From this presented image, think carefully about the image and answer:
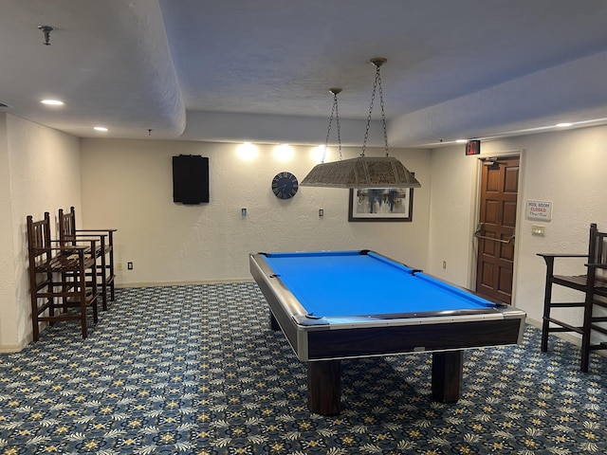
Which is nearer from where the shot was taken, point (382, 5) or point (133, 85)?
point (382, 5)

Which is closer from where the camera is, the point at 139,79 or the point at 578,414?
the point at 139,79

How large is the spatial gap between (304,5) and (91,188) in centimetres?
506

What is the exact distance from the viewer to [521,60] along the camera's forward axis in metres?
3.04

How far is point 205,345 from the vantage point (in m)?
4.18

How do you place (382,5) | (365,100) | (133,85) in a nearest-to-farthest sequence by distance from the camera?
(382,5), (133,85), (365,100)

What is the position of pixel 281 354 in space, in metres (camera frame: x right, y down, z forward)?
(-0.20, 1.15, 3.95)

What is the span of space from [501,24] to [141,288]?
18.3 feet

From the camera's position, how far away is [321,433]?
8.91ft

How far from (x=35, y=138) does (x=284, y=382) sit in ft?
11.3

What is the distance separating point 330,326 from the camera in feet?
7.80

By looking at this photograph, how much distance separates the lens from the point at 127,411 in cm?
295

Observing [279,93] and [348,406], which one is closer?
[348,406]

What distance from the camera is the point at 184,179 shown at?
20.9 feet

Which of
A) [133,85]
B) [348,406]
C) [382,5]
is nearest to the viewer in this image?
[382,5]

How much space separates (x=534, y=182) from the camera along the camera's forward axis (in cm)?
492

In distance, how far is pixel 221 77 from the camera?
3615 millimetres

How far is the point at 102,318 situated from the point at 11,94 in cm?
282

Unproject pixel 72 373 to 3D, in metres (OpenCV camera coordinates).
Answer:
(-1.87, 1.18, 3.54)

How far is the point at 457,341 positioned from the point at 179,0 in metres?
2.34

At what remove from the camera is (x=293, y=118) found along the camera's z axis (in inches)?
234

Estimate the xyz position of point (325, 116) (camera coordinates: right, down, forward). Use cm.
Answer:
(30, -148, 579)

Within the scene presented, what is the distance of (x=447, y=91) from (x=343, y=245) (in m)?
3.44
